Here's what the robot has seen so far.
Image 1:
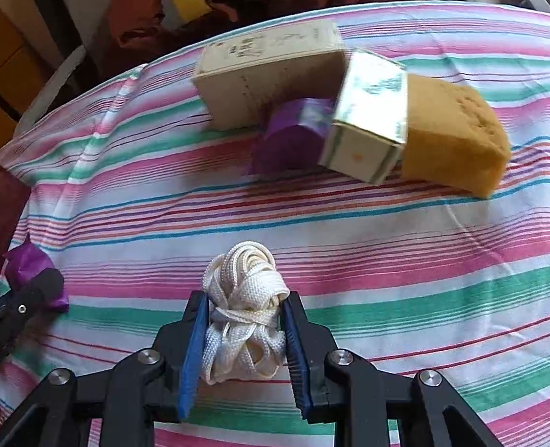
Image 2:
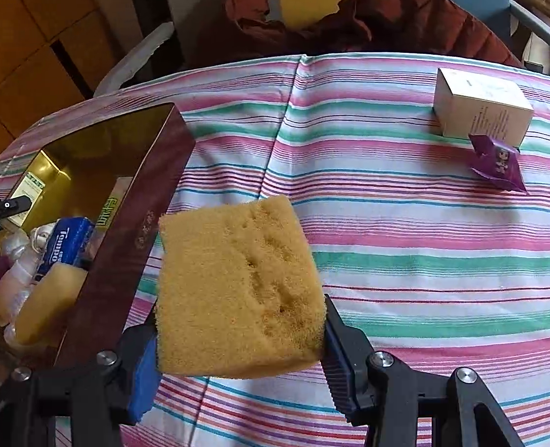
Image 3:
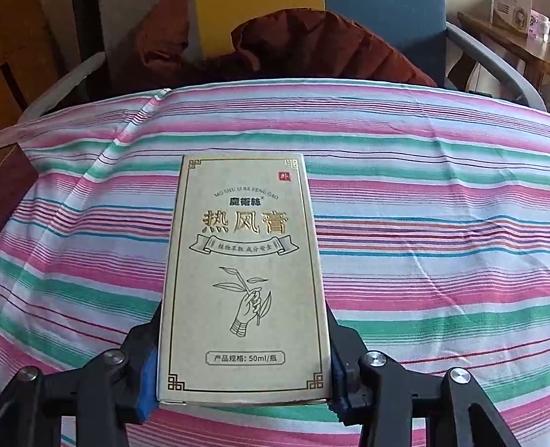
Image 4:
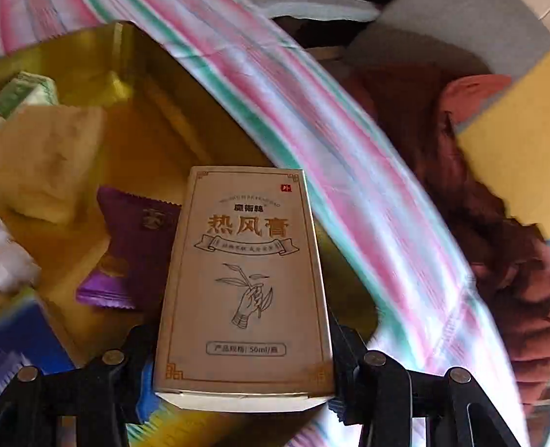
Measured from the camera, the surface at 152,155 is 19 cm away.
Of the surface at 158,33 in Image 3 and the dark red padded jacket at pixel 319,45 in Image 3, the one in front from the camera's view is the dark red padded jacket at pixel 319,45 in Image 3.
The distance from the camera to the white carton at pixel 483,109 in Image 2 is 21 cm.
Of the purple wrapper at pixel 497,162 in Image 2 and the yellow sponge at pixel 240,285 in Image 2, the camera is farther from the purple wrapper.
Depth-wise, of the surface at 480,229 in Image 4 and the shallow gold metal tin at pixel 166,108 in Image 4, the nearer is the shallow gold metal tin at pixel 166,108 in Image 4.
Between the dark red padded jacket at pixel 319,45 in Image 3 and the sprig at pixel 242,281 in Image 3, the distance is 49 cm.
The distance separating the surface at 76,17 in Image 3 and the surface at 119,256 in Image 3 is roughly 117 cm.
